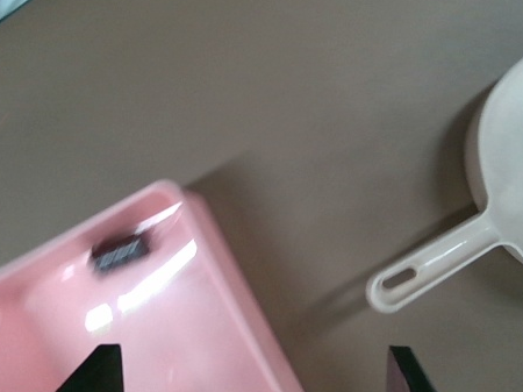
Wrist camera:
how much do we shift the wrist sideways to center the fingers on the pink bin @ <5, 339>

left by 25.7 cm

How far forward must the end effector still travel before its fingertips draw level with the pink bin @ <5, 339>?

25.6 cm

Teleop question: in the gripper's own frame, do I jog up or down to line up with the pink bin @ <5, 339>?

down

